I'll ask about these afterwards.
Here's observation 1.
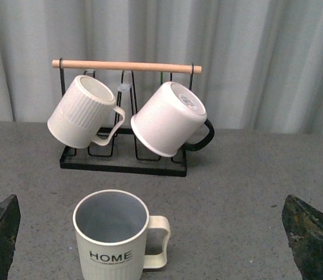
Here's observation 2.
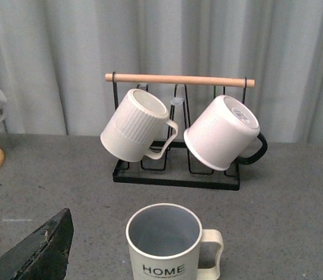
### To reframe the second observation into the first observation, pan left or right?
Right

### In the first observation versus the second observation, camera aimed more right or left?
Right

